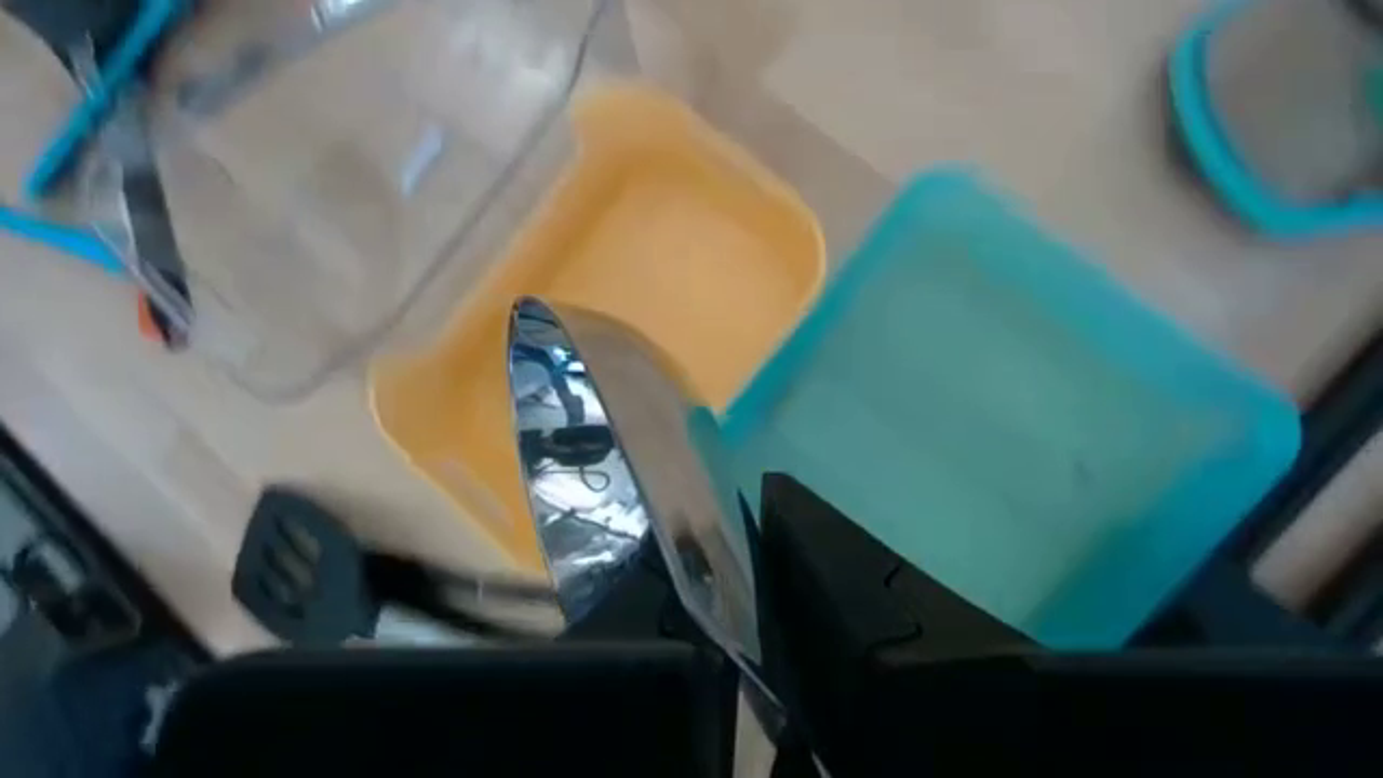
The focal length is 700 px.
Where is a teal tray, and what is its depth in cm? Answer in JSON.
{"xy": [986, 403], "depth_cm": 35.5}
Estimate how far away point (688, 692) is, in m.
0.034
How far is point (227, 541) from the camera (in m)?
0.434
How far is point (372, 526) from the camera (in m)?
0.415
